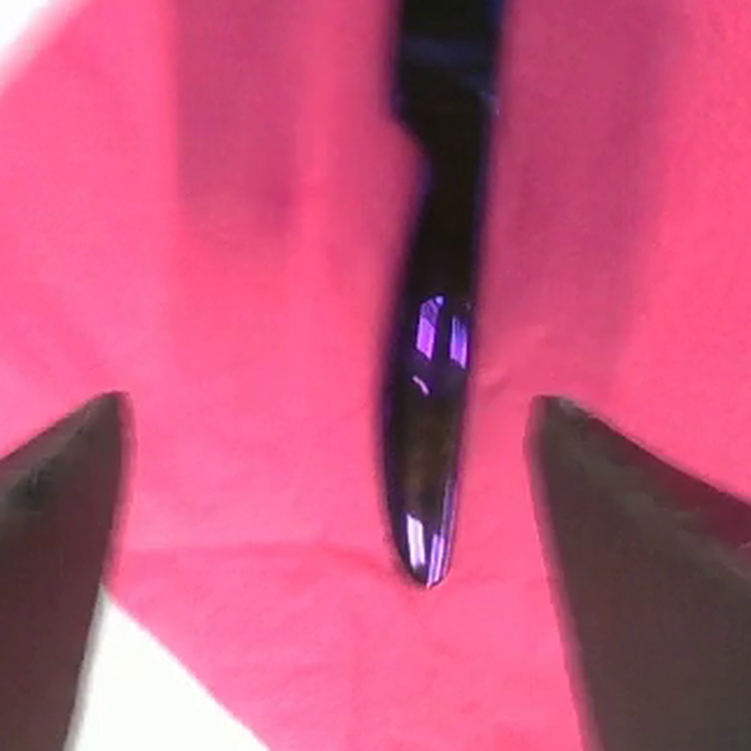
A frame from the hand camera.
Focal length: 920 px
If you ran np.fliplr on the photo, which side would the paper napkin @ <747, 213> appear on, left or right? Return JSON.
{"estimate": "left"}
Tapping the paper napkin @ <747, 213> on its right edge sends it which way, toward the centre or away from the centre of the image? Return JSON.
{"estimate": "toward the centre"}
